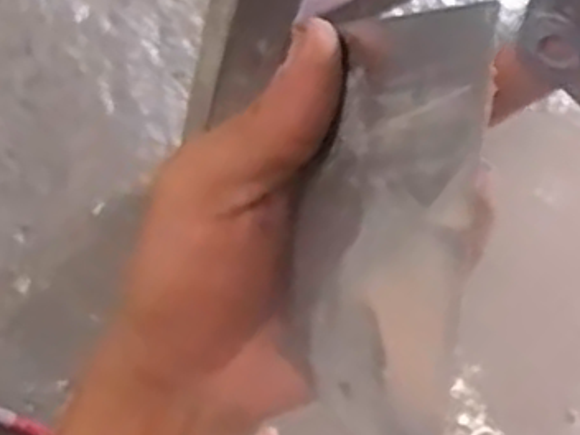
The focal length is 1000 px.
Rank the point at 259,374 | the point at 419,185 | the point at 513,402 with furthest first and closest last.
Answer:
the point at 513,402
the point at 259,374
the point at 419,185

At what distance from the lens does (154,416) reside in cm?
33.2

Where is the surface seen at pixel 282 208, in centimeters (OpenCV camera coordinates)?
(-0.2, -0.3, 30.5)

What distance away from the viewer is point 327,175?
0.29 metres

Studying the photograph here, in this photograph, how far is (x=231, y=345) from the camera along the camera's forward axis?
1.054ft

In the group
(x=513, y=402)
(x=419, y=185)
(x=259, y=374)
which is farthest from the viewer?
(x=513, y=402)

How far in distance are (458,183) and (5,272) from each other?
1.864 ft

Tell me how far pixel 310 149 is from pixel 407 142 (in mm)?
41

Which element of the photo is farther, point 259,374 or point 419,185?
point 259,374

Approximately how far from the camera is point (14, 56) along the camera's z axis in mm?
803

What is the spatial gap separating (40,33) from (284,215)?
0.57 meters

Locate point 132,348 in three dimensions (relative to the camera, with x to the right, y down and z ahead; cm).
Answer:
(-5.0, 4.2, 31.9)

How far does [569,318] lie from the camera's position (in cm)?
77.1

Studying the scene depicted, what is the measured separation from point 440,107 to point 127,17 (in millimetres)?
628

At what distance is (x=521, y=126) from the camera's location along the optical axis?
0.81 meters

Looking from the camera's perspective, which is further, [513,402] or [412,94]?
[513,402]

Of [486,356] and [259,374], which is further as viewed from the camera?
[486,356]

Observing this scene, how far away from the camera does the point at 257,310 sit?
0.32m

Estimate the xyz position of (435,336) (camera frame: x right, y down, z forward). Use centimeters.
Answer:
(3.6, 2.9, 24.7)

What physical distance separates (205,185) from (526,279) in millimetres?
534

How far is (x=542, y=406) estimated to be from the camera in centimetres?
75.1

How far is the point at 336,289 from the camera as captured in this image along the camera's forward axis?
28.7cm
